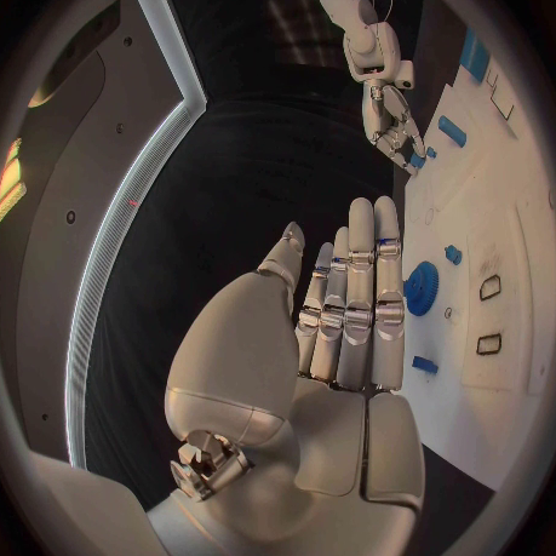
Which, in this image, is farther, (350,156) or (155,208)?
(155,208)

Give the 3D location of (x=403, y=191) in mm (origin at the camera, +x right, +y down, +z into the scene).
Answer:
(302, -166, 305)

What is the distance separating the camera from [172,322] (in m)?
0.689

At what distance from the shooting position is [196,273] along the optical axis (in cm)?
72.4

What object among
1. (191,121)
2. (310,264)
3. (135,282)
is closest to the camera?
(310,264)

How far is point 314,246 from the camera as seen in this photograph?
656mm

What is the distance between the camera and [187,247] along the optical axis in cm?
77.2

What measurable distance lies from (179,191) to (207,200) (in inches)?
10.92

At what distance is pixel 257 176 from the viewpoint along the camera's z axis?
0.793m

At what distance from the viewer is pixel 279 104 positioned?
933mm

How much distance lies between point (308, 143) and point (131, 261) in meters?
1.275

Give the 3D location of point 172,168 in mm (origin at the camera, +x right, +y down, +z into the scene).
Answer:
(-796, -662, 989)

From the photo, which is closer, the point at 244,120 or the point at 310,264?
the point at 310,264

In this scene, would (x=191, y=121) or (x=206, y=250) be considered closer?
(x=206, y=250)

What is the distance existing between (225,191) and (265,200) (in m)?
0.240

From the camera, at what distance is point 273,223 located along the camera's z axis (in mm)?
710

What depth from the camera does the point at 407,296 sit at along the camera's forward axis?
7.38 inches

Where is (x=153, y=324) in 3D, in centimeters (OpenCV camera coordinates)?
(-66.1, 19.3, 71.0)

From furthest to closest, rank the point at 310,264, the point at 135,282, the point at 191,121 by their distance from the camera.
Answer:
1. the point at 191,121
2. the point at 135,282
3. the point at 310,264

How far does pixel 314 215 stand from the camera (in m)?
0.688

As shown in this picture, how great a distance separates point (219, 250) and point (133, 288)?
65.8 centimetres

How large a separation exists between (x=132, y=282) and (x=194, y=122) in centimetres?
119.8

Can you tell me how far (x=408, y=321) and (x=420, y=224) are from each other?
14.1cm
